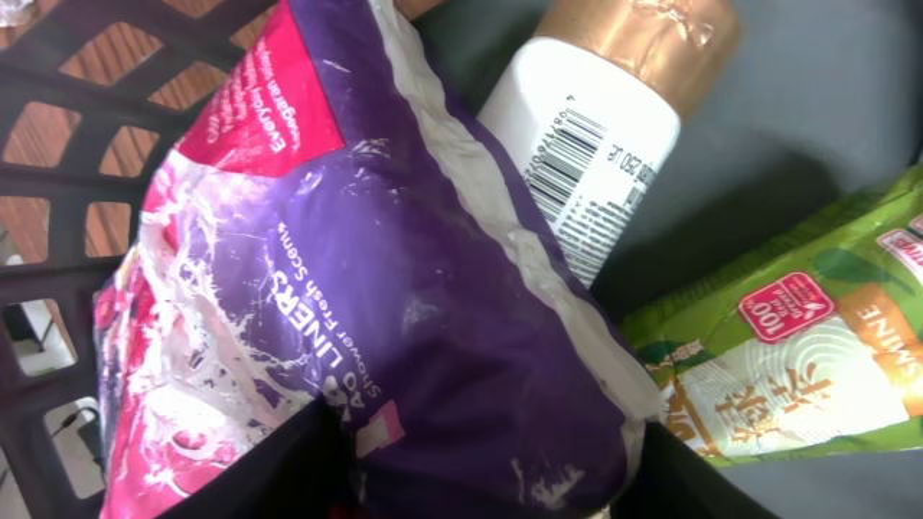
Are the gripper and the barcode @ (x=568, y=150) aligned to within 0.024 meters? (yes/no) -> No
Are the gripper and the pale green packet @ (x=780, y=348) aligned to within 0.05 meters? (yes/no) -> No
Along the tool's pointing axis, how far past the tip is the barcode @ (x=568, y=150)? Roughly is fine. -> 4 centimeters along the approach axis.
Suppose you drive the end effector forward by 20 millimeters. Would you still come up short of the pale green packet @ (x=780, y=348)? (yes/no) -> No
